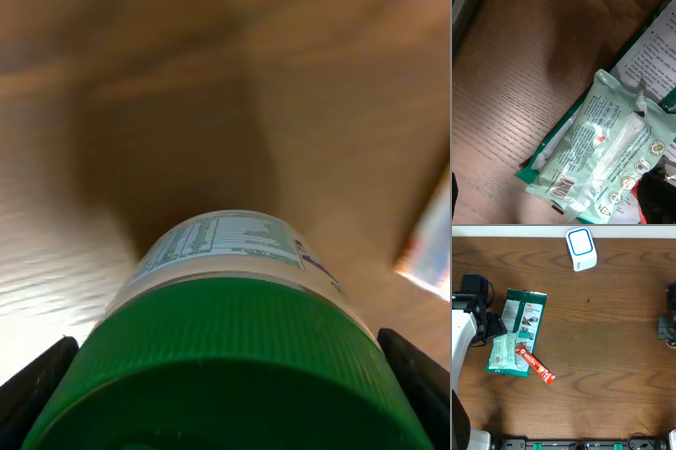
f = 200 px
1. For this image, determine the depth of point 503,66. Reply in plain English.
18.9 cm or so.
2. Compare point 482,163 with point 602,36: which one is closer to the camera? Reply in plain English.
That's point 602,36.
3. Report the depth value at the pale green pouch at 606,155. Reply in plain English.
The pale green pouch at 606,155 sits about 17.2 cm away.
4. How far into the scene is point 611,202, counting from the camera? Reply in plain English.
Approximately 18.3 cm.
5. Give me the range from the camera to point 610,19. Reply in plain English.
Maybe 17.5 cm.
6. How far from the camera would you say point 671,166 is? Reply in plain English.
Roughly 19.1 cm from the viewpoint.
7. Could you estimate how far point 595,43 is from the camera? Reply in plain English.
The depth is 18.0 cm.
